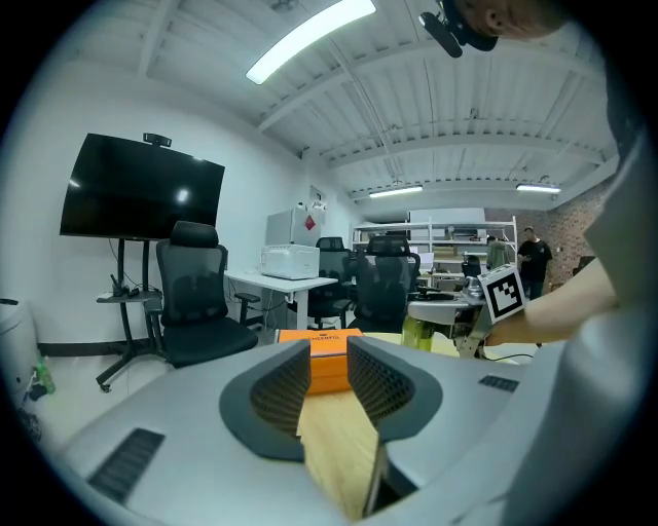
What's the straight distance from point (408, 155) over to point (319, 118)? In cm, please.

251

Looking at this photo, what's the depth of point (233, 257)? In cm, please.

209

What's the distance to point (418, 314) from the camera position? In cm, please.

22

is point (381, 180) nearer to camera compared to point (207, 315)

no

